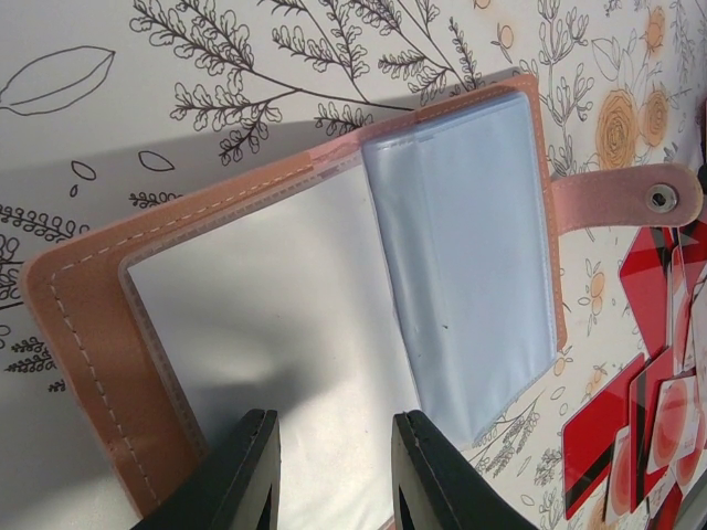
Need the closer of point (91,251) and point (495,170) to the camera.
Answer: Point (91,251)
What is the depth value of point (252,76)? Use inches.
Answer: 4.0 inches
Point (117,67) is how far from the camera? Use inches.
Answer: 3.3 inches
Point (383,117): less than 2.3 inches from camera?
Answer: No
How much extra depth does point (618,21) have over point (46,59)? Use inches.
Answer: 4.8 inches
